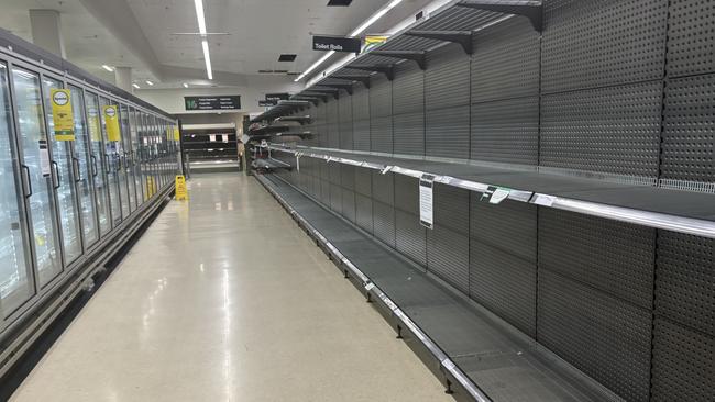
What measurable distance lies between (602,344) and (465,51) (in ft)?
7.37

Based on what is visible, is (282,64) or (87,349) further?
(282,64)

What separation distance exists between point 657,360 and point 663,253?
1.55 ft

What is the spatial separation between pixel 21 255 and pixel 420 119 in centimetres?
364

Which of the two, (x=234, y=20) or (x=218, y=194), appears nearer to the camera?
(x=234, y=20)

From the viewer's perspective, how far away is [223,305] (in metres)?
4.45

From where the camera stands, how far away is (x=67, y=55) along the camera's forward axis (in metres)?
12.6

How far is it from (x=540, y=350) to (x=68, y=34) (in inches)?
451

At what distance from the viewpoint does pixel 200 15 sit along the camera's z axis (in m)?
11.1

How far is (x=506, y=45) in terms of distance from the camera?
121 inches

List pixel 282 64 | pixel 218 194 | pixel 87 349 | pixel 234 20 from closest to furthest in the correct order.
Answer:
pixel 87 349 < pixel 234 20 < pixel 218 194 < pixel 282 64

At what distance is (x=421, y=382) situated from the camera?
292cm

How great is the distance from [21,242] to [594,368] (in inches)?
164

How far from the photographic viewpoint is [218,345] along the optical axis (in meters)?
3.57

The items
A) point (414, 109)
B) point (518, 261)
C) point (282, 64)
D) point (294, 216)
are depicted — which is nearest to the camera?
point (518, 261)

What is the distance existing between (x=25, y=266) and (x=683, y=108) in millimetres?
4475

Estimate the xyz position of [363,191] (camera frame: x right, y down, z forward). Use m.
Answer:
(0.08, -0.13, 6.34)

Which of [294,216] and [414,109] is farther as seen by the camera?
[294,216]

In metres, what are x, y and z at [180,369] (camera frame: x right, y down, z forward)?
(-1.20, 1.15, 3.21)

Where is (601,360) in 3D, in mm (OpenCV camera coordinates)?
(1195, 785, 2320)

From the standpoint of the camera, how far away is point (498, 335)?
302 centimetres

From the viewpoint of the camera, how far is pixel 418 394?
2.79 meters

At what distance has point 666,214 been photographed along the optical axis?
145cm
